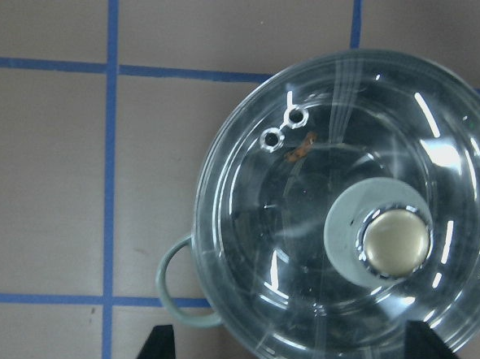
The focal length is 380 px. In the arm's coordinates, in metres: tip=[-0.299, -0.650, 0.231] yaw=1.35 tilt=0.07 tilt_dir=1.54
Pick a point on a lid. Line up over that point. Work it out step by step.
Lid: at (355, 214)
Going straight down, the gripper lands at: (257, 239)
Error right in the picture ≈ 0.053 m
Error up in the picture ≈ 0.039 m
Picture right, in the arm's axes = (cos(yaw), sin(yaw)) = (cos(1.35), sin(1.35)) = (0.219, 0.976)
Picture up, in the arm's axes = (-sin(yaw), cos(yaw)) = (-0.976, 0.219)
Move = error right × picture right + error up × picture up = 0.053 × (0.219, 0.976) + 0.039 × (-0.976, 0.219) = (-0.026, 0.060) m
Goal = tip + move = (-0.299, -0.650) + (-0.026, 0.060) = (-0.325, -0.590) m
Length of the move = √((-0.026)² + 0.060²) = 0.065 m
Lined up already (within 0.02 m)? 0.065 ≥ 0.02, so no
